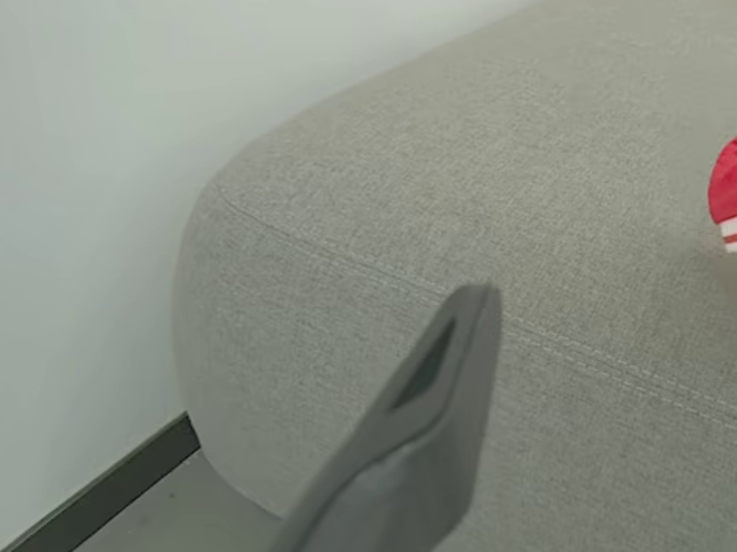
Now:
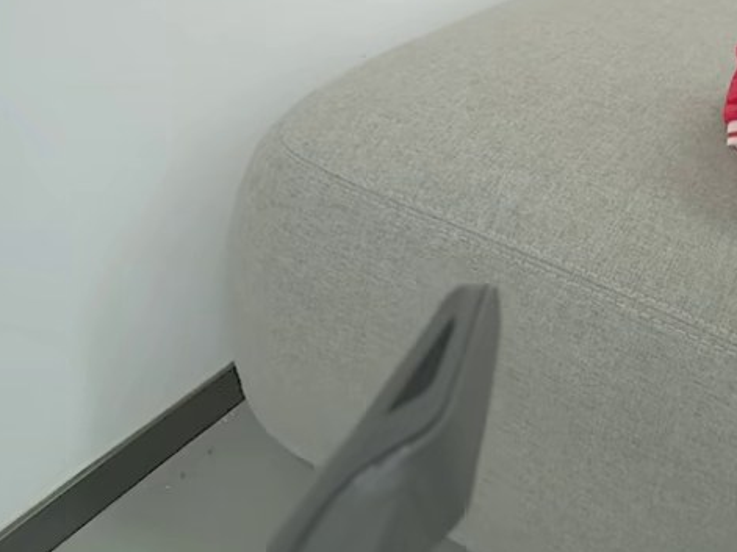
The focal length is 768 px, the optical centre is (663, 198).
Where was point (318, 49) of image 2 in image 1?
[268, 94]
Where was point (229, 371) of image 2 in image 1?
[181, 420]
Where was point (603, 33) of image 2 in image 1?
[544, 72]
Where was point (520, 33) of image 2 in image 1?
[462, 75]
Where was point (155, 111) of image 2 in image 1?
[102, 164]
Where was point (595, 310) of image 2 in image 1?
[521, 355]
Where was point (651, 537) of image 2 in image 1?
out of view
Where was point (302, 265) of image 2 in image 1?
[241, 315]
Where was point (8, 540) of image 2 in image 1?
out of view
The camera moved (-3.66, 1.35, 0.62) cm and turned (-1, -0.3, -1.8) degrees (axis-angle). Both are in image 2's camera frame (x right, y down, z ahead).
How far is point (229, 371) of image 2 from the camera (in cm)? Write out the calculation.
In image 1: (181, 420)
Lens distortion: too large to triangulate
Estimated depth ≈ 65.3 cm
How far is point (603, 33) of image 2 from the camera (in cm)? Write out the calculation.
In image 1: (544, 72)
Lens distortion: small
With the camera's turn undone = (544, 72) rotated by (1, 0.3, 1.8) degrees = (552, 55)
Shift in x = 552 - 603 = -51 px
Pixels from centre = 552 - 663 = -111 px
Depth = (focal length * move right - pixels from centre * move ahead) / shift = (768 * (-3.66) - (-111) * 0.62) / (-51) = (-2810.88 - (-68.82)) / (-51) = -2742.06 / (-51) = 53.8 cm
